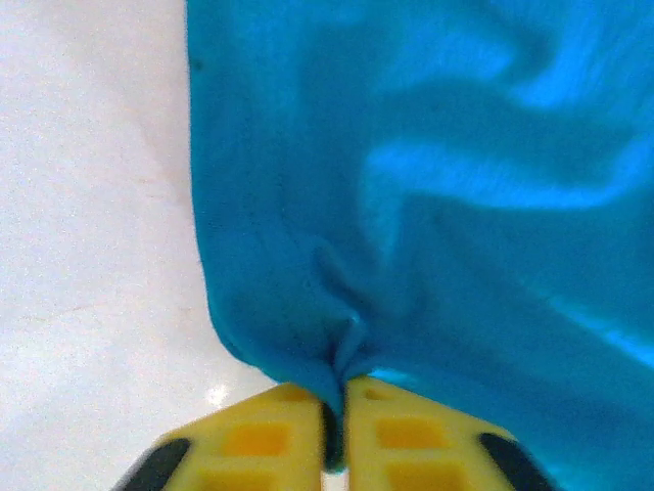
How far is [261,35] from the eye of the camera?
88 mm

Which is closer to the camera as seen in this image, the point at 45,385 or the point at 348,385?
the point at 348,385

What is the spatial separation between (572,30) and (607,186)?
0.04 metres

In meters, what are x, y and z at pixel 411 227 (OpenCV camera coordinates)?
(0.020, -0.004, 0.098)

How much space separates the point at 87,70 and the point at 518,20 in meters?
0.10

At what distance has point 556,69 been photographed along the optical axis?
0.09m

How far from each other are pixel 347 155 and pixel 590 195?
5.9 cm

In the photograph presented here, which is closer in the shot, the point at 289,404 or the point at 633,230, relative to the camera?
the point at 289,404

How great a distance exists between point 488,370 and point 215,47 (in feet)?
0.34

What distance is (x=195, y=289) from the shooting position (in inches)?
4.05

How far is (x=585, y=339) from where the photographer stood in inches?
4.08

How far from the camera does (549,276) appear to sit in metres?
0.10

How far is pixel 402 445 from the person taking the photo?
0.07m

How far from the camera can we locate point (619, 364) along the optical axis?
104 mm

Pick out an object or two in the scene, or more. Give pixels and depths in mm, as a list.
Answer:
- teal t-shirt (430, 205): 97 mm
- tabletop (93, 256): 102 mm

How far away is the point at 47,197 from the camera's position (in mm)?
100

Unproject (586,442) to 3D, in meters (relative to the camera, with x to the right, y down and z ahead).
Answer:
(0.070, 0.053, 0.108)

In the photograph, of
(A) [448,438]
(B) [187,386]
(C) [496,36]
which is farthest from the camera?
(B) [187,386]
